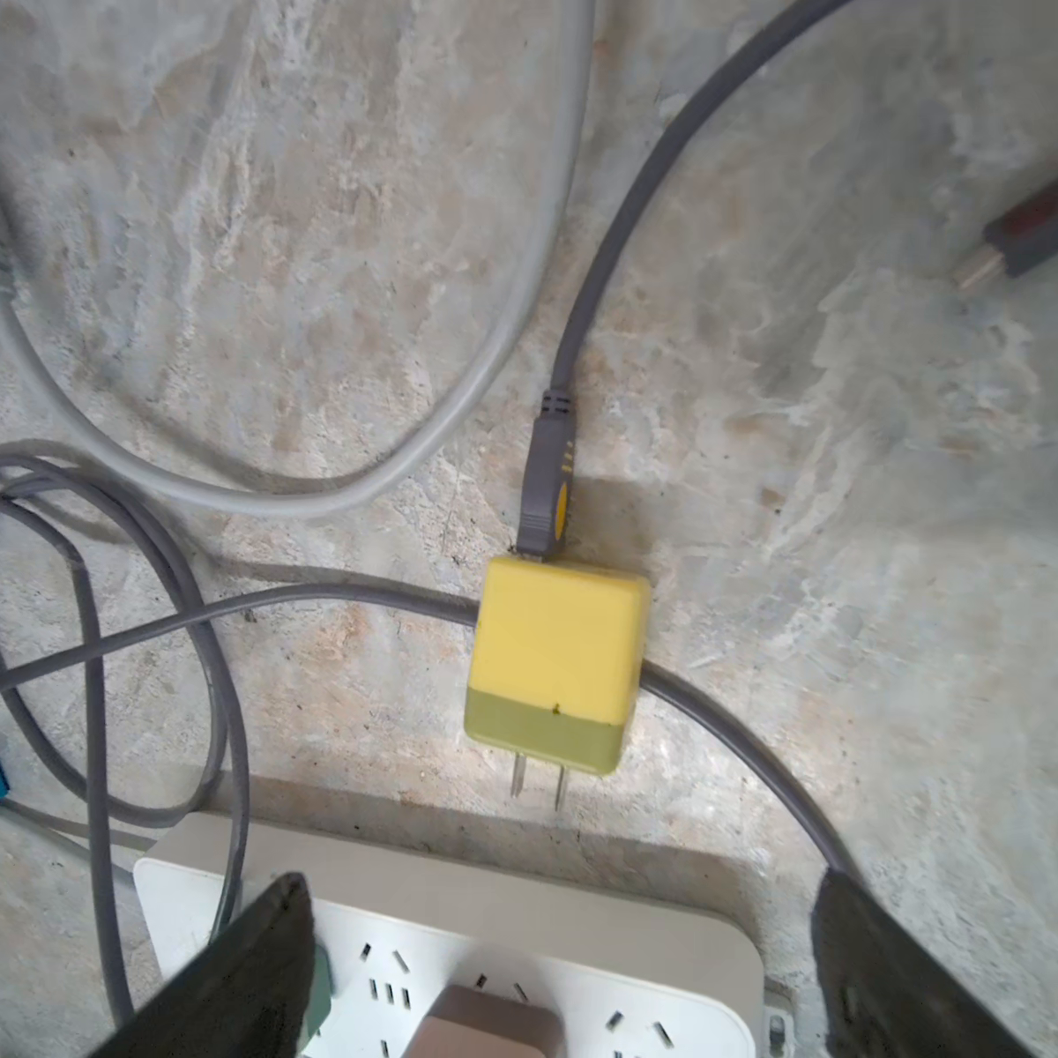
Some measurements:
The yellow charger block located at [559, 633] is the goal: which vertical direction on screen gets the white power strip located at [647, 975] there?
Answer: Up
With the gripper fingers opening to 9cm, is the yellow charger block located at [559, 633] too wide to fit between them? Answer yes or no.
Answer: No
